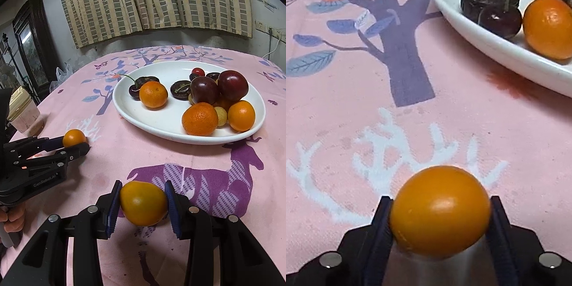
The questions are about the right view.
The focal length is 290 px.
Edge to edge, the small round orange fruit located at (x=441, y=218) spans 35 millimeters.
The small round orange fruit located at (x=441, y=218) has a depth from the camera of 95 millimeters.
